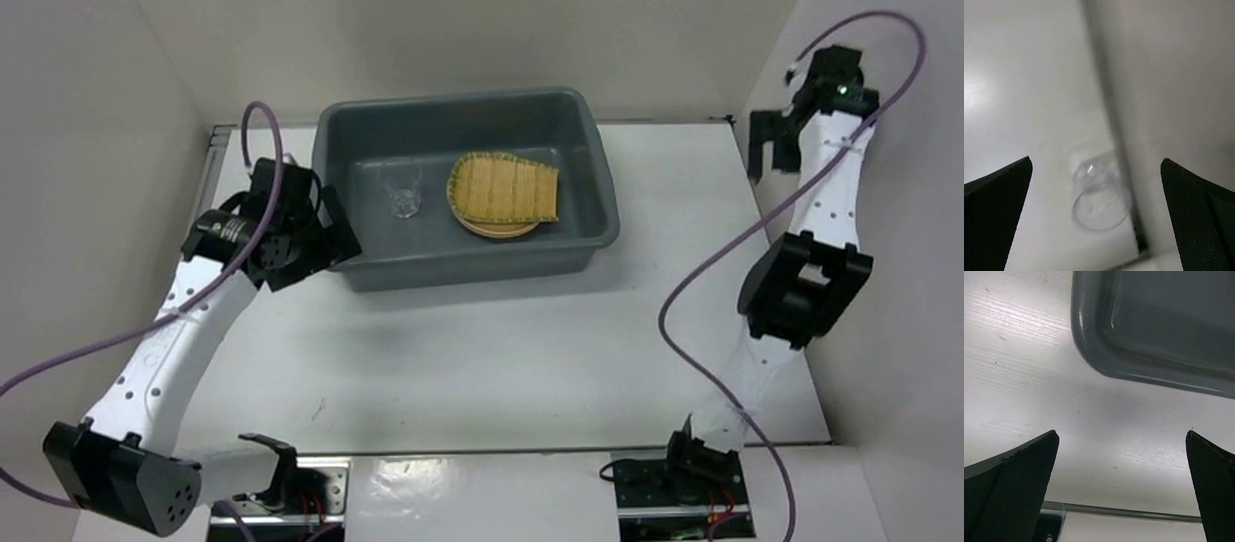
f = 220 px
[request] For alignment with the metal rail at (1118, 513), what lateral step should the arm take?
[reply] 14 mm to the left.
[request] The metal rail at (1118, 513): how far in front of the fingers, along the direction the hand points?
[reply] 31 mm.
